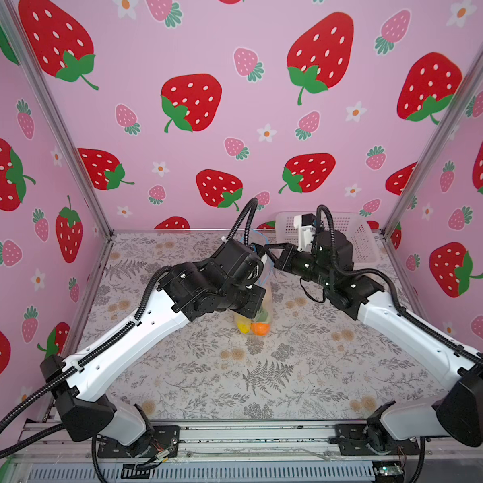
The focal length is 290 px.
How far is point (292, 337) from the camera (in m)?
0.945
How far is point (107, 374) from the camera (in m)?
0.414
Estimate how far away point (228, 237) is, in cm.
50.6
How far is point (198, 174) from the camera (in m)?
1.080
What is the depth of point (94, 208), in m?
1.142
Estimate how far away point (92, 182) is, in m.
1.091
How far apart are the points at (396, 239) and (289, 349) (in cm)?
69.4
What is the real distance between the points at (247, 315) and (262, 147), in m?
0.639
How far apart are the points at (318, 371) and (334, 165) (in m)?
0.702
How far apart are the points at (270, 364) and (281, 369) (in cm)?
3.5
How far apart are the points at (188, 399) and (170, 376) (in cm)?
8.7
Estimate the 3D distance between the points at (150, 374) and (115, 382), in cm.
10.0
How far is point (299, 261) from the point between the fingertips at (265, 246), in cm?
12.0
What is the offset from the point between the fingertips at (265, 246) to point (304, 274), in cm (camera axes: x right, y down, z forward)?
7.7, 6.7, -10.0
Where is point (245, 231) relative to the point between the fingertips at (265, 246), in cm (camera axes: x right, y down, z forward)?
-5.9, -2.3, -17.0
